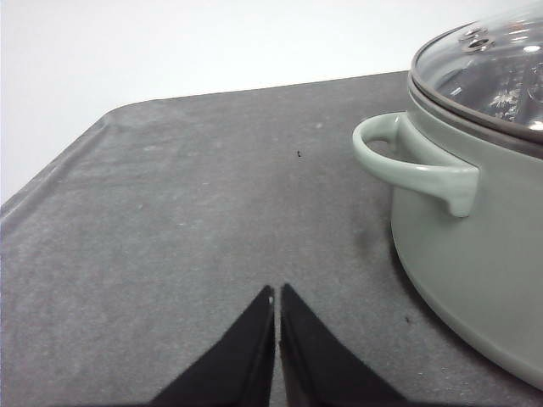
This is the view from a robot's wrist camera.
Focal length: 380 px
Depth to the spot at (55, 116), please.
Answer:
I'd estimate 74.8 cm.
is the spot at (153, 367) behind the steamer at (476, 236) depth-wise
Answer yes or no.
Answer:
yes
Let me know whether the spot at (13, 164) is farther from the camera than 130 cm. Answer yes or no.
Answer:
no
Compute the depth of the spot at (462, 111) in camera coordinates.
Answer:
Approximately 16.6 cm.
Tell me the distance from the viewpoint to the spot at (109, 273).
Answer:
It's 33.0 cm away.
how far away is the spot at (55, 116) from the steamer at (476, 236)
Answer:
Around 79.9 cm, point to point.
